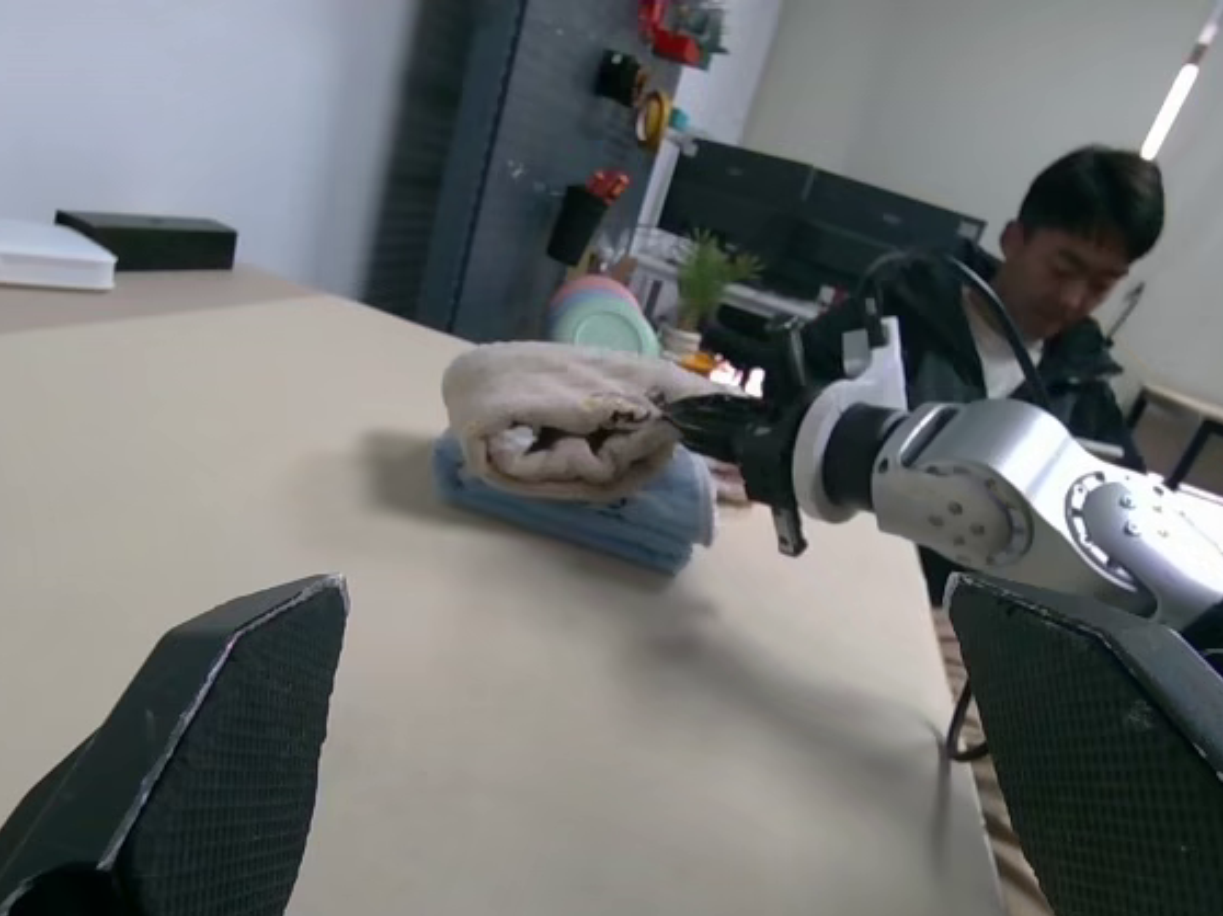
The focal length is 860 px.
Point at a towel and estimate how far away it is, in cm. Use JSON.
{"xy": [555, 421], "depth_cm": 44.0}
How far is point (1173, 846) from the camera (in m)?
0.064
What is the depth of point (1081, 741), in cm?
7.5
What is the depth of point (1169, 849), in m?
0.064
